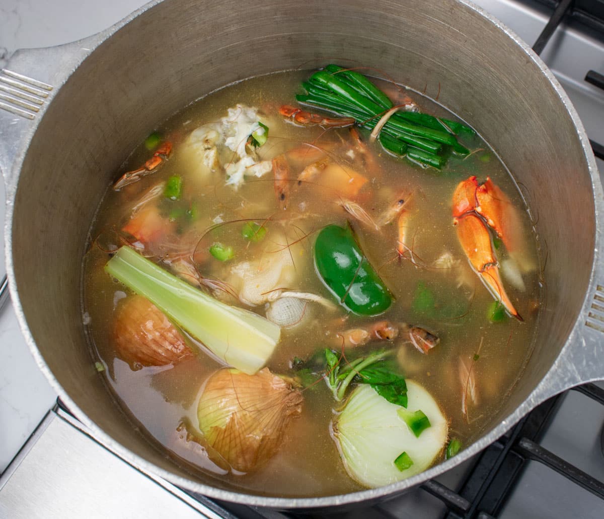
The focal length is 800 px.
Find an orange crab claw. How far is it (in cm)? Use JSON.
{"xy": [482, 256], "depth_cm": 58.5}
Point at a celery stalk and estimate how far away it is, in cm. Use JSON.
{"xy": [199, 312], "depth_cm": 57.9}
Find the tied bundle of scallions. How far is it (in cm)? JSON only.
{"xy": [374, 106], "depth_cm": 63.0}
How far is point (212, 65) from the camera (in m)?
0.63
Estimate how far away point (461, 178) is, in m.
0.61
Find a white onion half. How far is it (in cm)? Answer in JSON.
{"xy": [386, 435], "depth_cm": 54.3}
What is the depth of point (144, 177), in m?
0.62
